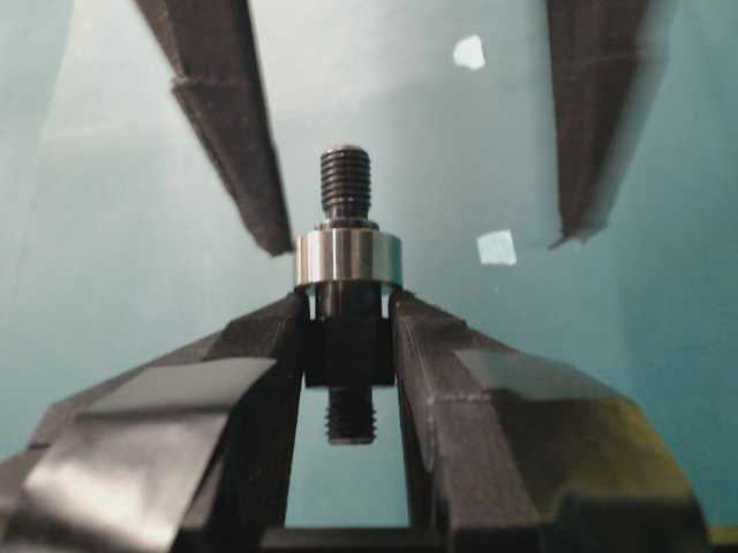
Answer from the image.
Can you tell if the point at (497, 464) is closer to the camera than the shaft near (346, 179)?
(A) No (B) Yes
B
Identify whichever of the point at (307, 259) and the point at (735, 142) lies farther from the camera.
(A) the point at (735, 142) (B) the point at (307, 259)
A
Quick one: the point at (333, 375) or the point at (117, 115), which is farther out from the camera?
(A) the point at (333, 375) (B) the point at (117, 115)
B
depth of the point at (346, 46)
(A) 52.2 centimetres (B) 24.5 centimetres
B
